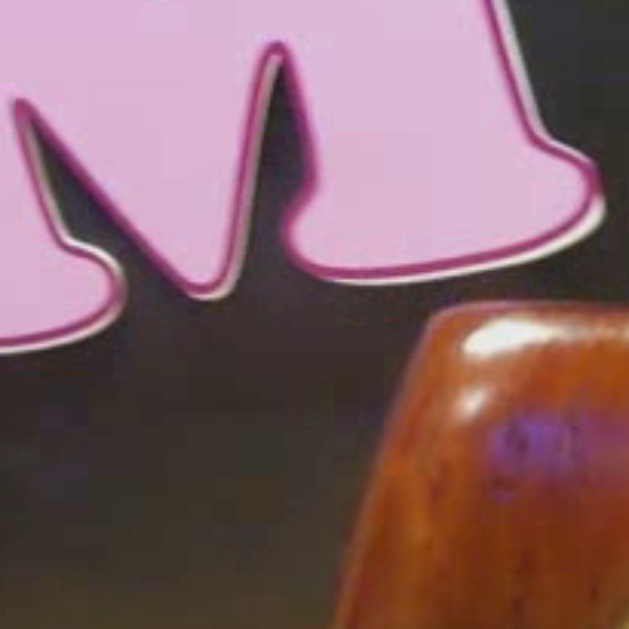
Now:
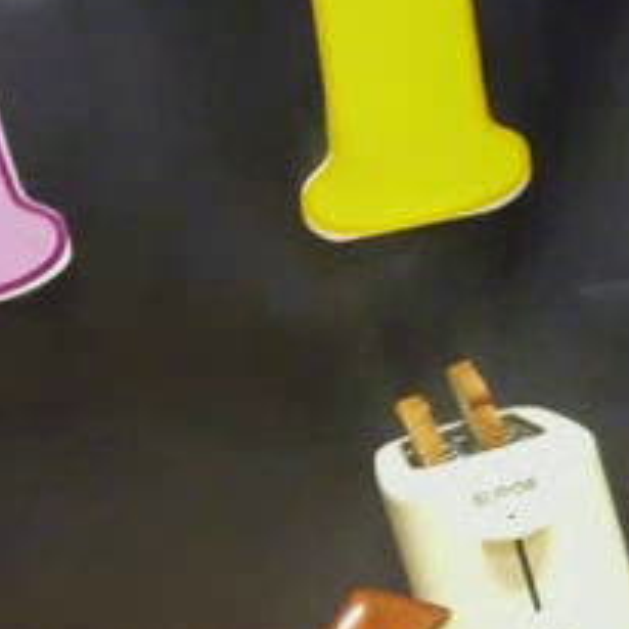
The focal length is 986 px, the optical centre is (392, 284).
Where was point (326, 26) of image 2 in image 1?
out of view
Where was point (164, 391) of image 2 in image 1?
out of view
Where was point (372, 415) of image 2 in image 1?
out of view
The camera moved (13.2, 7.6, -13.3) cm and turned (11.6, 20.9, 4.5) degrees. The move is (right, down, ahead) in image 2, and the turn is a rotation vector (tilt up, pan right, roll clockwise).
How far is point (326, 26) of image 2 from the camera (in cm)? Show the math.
Match in image 1: out of view, so can't triangulate
Depth by eye: about 61.0 cm
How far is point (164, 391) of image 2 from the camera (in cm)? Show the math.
Match in image 1: out of view, so can't triangulate
Depth by eye: about 64.0 cm
